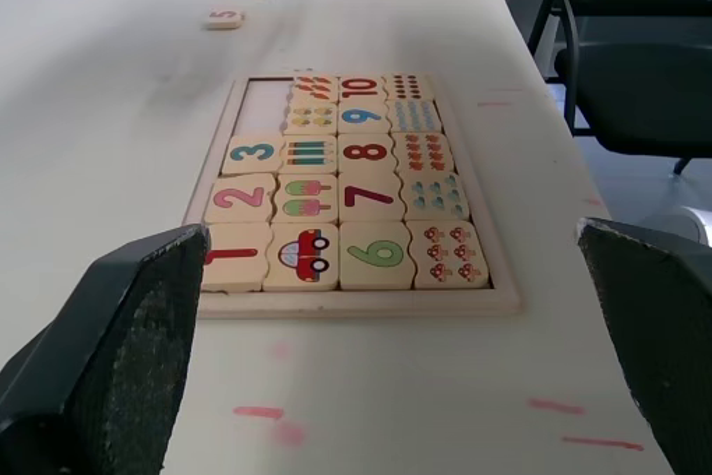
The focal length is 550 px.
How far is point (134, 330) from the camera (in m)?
0.069
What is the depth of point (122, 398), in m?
0.065
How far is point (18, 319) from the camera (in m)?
0.191
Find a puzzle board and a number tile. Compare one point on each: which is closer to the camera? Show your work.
Puzzle board: at (338, 200), depth ≈ 24.2 cm
Number tile: at (376, 260), depth ≈ 21.2 cm
Comparison: 21.2 < 24.2
Closer: number tile
